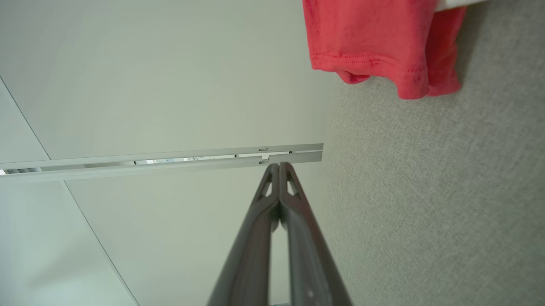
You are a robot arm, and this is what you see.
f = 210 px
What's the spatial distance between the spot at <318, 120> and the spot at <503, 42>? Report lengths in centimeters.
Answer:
Best guess: 62.7 cm.
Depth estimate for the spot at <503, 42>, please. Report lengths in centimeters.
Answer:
About 10.3 cm from the camera.
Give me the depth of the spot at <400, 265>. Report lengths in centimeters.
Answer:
It's 19.6 cm away.
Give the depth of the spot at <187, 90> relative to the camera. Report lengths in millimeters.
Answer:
663 mm from the camera.
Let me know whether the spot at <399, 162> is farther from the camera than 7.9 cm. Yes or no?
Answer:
Yes.
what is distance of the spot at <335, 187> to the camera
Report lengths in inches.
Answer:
14.5 in.
